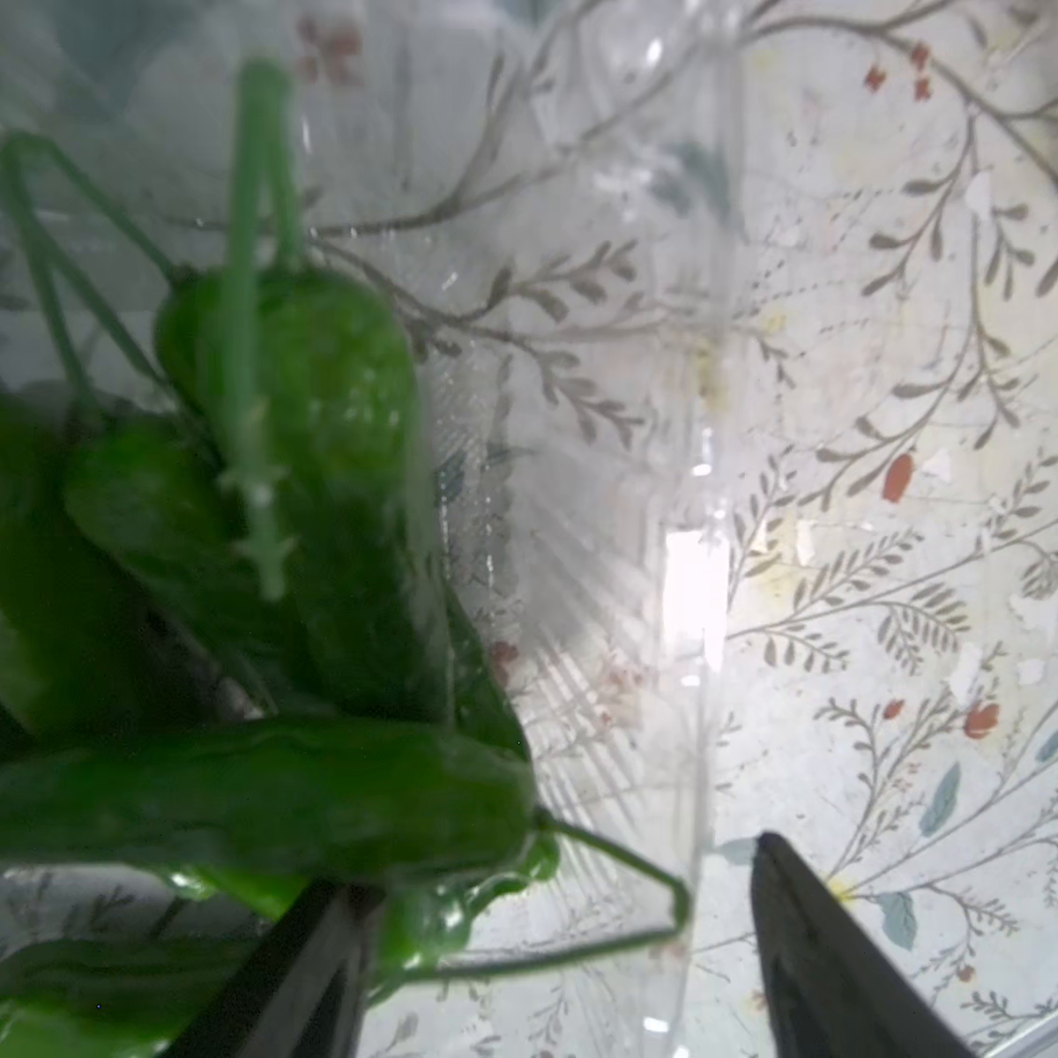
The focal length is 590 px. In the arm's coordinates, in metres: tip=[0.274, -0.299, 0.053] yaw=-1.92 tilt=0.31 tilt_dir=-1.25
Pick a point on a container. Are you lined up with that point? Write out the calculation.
Container: pixel (517, 137)
Going straight down, the gripper lands at: (517, 727)
Gap right in the picture ~ 0.002 m
Gap up in the picture ~ 0.106 m
Picture right, in the arm's axes = (cos(yaw), sin(yaw)) = (cos(-1.92), sin(-1.92)) = (-0.342, -0.940)
Picture up, in the arm's axes = (-sin(yaw), cos(yaw)) = (0.940, -0.342)
Move = gap right * picture right + gap up * picture up = 0.002 * (-0.342, -0.940) + 0.106 * (0.940, -0.342) = (0.099, -0.038) m
New position = tip + move = (0.274, -0.299) + (0.099, -0.038) = (0.373, -0.337) m
Length of the move = sqrt(0.099**2 + (-0.038)**2) = 0.106 m
Lined up (within 0.02 m)? 0.106 >= 0.02, so no
